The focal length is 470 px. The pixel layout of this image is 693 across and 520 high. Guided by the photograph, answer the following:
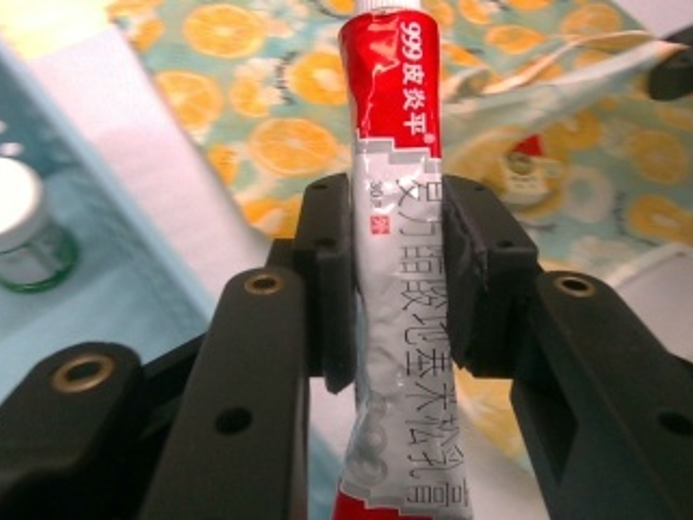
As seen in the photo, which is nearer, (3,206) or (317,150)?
(3,206)

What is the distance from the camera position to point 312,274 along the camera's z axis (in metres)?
0.081

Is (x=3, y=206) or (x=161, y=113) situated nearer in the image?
(x=3, y=206)

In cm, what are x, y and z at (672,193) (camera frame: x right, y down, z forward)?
(22.3, -4.5, 31.2)

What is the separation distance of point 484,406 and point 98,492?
216 millimetres

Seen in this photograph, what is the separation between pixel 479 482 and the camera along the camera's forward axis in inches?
8.75

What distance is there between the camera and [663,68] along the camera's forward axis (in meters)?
0.203

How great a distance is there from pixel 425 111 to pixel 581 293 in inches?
1.93

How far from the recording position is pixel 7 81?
214 mm

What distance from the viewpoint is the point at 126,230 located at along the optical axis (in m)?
0.191

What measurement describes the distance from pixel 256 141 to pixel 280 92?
45 millimetres

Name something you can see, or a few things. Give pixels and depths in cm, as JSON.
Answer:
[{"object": "red-and-silver tube", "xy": [395, 217], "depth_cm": 9.0}]

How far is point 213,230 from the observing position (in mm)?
260

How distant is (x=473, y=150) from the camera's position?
0.206 m

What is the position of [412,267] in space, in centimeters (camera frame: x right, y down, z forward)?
(1.3, 0.1, 9.0)

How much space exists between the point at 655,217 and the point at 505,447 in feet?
0.612

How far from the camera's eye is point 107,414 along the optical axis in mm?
56

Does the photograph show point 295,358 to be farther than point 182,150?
No
